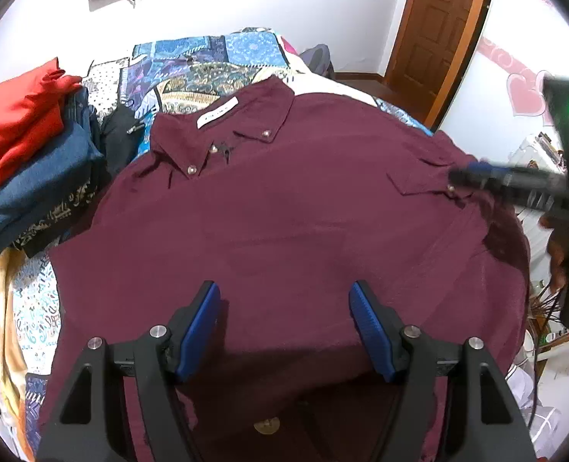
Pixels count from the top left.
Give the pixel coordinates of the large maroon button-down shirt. (285,207)
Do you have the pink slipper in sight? no
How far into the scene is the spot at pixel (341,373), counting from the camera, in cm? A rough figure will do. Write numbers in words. eleven centimetres
